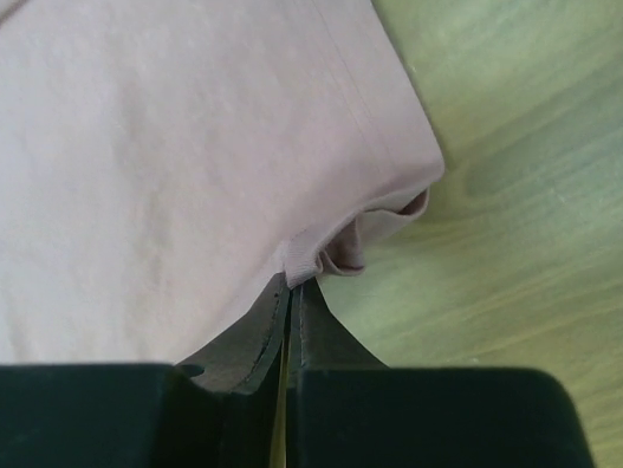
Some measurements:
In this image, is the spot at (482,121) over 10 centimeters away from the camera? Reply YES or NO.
YES

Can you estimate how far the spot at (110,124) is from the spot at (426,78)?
14.4 centimeters

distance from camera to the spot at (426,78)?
17.2 centimeters

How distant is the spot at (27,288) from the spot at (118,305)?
6.2 centimeters

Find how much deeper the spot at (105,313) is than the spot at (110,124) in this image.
3.5 centimeters

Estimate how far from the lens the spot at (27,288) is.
26.3 centimeters

